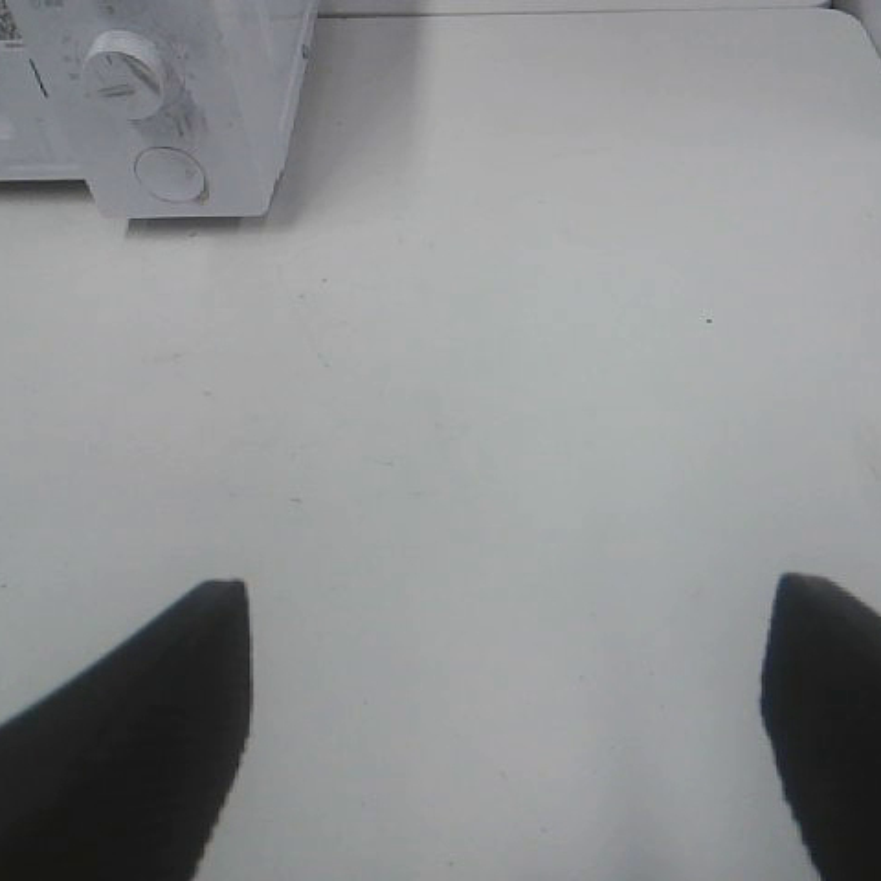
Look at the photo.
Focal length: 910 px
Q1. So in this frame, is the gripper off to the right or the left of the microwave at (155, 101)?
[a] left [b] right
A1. b

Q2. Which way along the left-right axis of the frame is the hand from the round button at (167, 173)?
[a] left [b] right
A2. b

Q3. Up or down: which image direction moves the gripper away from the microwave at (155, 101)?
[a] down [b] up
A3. a

